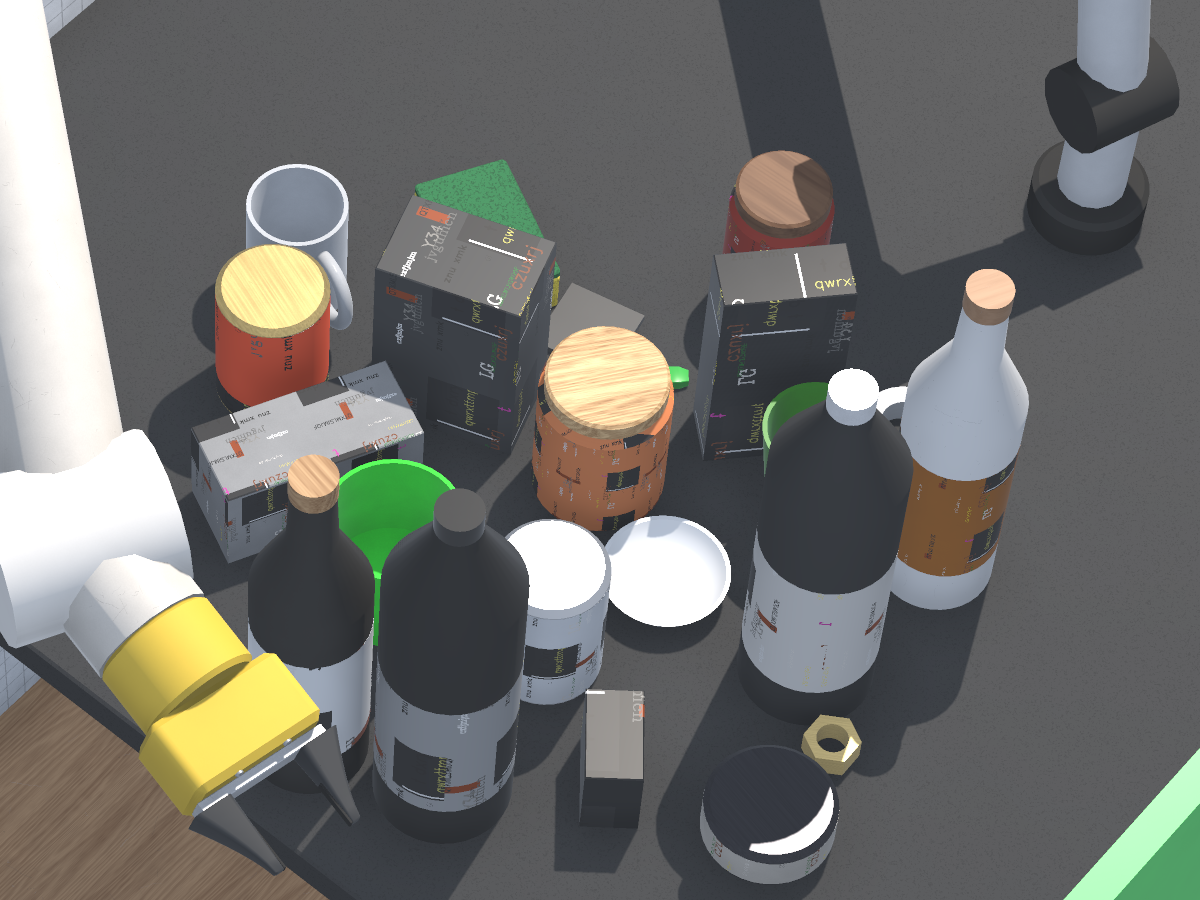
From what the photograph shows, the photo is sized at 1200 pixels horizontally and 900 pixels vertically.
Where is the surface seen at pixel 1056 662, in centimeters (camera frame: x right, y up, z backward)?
(29.3, -13.6, -324.3)

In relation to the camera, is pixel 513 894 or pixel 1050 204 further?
pixel 1050 204

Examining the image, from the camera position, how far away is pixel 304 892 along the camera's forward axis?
4010 mm

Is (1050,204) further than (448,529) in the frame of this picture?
Yes

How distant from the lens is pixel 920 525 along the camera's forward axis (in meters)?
3.188

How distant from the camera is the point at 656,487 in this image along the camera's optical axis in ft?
10.717

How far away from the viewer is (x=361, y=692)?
3089 millimetres

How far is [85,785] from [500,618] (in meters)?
1.170

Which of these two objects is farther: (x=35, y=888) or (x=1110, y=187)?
(x=35, y=888)

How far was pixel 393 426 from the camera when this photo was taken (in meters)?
3.226

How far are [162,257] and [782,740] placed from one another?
1.792ft

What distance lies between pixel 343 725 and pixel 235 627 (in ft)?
0.502

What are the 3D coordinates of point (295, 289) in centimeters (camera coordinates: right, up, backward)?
(-19.5, 10.3, -323.7)

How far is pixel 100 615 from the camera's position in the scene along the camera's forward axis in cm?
273.3

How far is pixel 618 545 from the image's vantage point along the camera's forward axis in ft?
10.682

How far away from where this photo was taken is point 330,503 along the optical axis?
2.933 meters

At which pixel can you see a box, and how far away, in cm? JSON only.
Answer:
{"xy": [288, 431], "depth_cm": 321.9}

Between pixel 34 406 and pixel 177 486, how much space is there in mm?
527
